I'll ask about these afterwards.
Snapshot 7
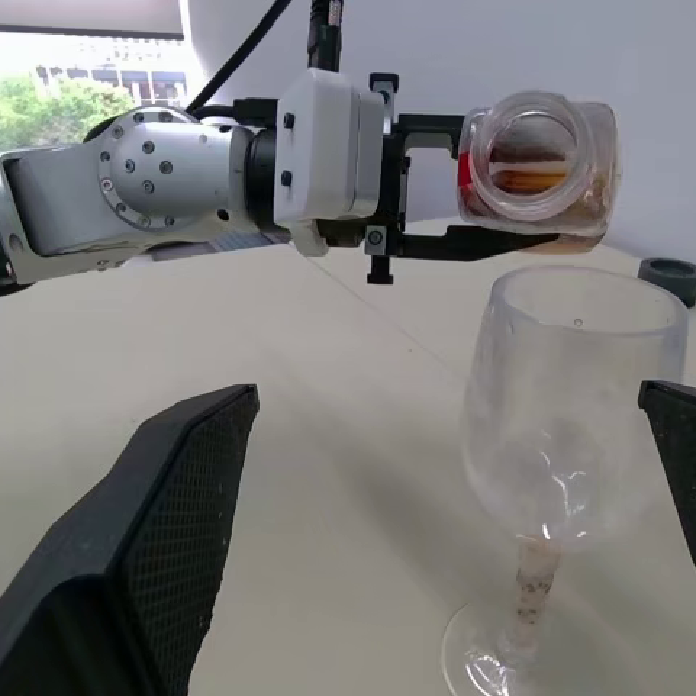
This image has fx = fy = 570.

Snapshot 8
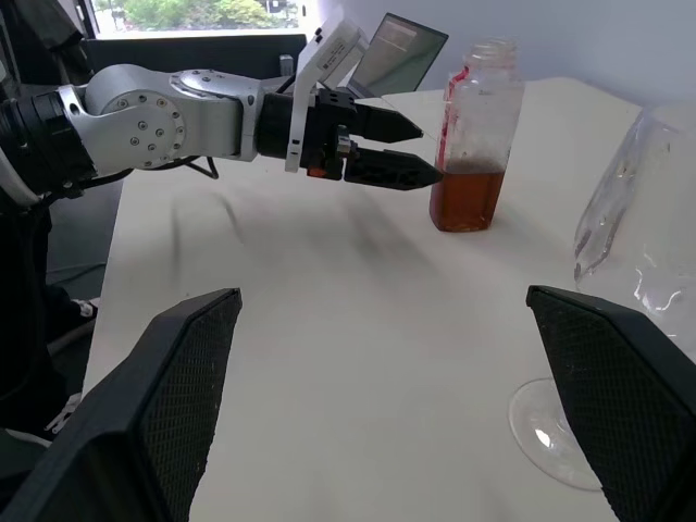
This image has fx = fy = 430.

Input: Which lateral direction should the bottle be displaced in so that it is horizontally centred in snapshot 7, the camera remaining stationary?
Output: Left
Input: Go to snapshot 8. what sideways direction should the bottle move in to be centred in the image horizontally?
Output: Left
